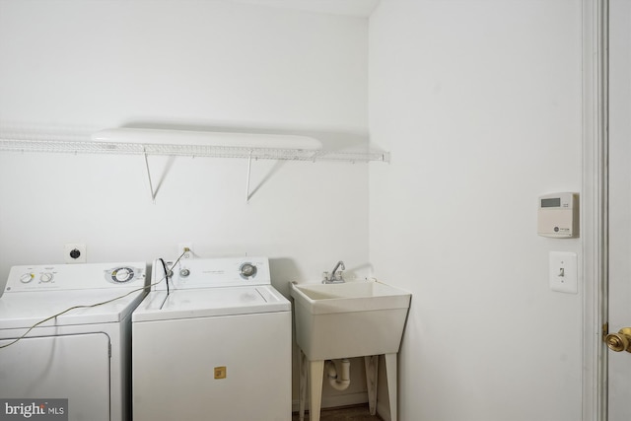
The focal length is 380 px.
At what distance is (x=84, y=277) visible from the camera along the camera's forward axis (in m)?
2.11

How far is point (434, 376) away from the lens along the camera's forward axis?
188 cm

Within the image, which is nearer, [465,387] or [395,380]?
[465,387]

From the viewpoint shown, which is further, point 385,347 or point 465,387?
point 385,347

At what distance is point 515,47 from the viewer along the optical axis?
1379 mm

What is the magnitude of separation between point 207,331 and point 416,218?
1.20 meters

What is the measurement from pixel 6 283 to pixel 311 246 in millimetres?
1755

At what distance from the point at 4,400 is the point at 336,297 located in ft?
5.59

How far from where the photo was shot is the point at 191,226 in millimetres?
2387

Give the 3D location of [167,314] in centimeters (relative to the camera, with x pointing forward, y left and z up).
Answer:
(169, 66, -46)

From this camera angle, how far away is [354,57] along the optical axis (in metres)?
2.68

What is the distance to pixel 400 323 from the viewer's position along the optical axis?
7.07ft

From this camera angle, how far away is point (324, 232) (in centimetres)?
261

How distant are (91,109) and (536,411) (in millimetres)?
2632

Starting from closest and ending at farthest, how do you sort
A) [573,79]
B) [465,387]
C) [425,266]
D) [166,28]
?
[573,79] → [465,387] → [425,266] → [166,28]

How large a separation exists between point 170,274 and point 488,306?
1668mm

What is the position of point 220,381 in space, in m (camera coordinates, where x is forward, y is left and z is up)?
(1.74, 0.44, -0.78)

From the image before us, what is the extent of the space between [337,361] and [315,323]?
1.81ft

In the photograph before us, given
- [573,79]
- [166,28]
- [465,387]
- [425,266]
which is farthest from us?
[166,28]

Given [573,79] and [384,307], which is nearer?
[573,79]

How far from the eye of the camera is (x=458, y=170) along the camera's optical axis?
1.71m

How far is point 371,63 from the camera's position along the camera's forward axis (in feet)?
8.73

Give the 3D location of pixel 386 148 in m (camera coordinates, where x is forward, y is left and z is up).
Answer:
(2.44, -0.46, 0.40)
